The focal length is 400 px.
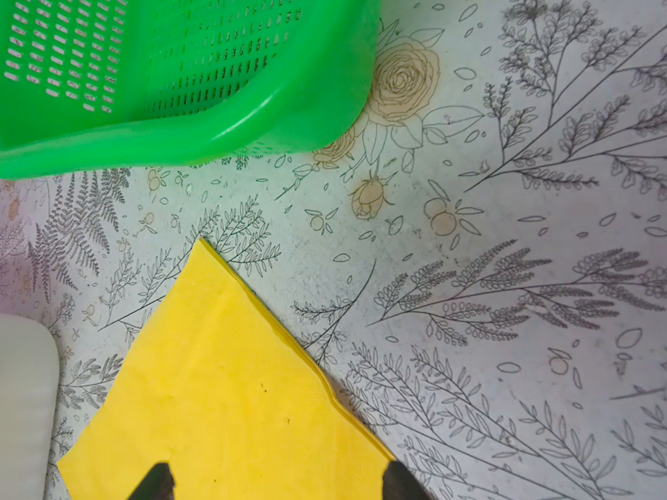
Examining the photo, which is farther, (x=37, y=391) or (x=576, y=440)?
(x=37, y=391)

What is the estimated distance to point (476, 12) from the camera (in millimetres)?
197

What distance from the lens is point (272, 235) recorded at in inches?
8.96

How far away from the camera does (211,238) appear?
246 millimetres

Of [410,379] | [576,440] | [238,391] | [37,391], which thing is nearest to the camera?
[576,440]

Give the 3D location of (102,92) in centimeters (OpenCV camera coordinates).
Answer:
(-17.2, -10.9, 27.8)

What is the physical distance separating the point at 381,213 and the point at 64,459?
28.2 centimetres

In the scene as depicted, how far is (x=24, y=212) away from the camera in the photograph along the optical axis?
0.355 meters

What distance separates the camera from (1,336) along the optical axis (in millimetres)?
251

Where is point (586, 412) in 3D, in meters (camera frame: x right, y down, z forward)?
(0.090, 0.055, 0.159)

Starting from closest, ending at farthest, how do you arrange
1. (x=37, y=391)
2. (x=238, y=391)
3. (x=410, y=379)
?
(x=410, y=379), (x=238, y=391), (x=37, y=391)

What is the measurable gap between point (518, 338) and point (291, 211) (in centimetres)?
12.2

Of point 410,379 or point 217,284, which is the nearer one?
point 410,379

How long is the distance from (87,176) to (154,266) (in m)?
0.119

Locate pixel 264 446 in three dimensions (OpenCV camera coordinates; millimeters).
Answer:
(-37, 97, 206)

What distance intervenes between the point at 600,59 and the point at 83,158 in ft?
0.692

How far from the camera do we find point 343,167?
0.703ft

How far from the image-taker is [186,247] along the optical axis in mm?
255

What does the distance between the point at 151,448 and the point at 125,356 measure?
0.207 ft

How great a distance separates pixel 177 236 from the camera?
0.260 metres

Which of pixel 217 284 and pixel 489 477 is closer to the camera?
pixel 489 477

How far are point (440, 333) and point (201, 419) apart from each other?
0.472ft

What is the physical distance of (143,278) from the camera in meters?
0.269
